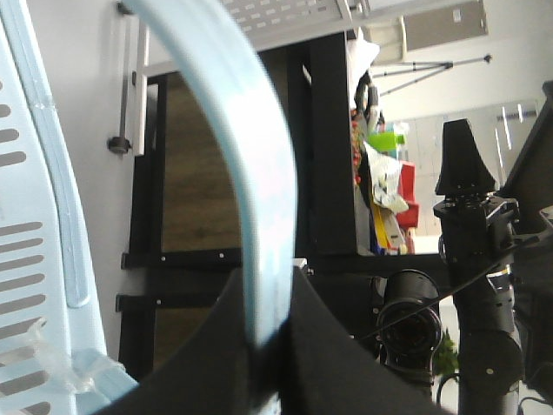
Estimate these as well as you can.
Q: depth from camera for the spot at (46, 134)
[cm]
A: 25.7 cm
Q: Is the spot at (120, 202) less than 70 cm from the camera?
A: No
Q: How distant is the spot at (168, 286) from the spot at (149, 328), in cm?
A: 13.5 cm
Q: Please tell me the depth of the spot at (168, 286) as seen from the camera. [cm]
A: 134.8 cm
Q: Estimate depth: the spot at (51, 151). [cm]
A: 26.7 cm
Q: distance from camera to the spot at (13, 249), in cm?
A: 26.0 cm
